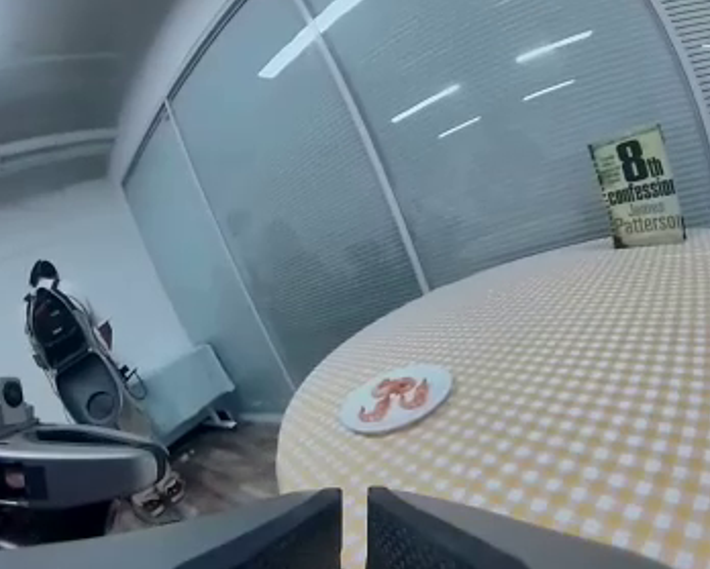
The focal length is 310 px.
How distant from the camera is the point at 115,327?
2.108 meters

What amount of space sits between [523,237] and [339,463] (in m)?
0.977

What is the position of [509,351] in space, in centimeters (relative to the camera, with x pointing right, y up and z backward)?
(21.1, -8.7, -38.9)

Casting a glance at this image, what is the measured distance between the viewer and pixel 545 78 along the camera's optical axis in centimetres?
80.9

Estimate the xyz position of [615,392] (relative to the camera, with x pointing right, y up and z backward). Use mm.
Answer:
(238, -89, -221)

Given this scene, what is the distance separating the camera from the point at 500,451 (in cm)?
22.0

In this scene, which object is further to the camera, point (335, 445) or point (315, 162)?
point (315, 162)

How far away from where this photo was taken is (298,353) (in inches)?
69.32

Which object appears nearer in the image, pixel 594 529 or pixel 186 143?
pixel 594 529

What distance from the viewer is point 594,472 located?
0.516 feet

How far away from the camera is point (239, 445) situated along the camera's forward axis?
200.6 cm

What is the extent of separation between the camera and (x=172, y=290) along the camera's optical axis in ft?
7.734

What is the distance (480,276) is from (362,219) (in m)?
0.580

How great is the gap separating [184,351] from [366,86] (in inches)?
86.33

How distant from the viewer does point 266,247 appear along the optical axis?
64.40 inches

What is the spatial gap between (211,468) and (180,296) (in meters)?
1.354

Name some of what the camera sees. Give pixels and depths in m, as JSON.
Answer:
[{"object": "plate", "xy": [362, 412], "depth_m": 0.372}]

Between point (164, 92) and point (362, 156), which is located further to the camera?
point (164, 92)
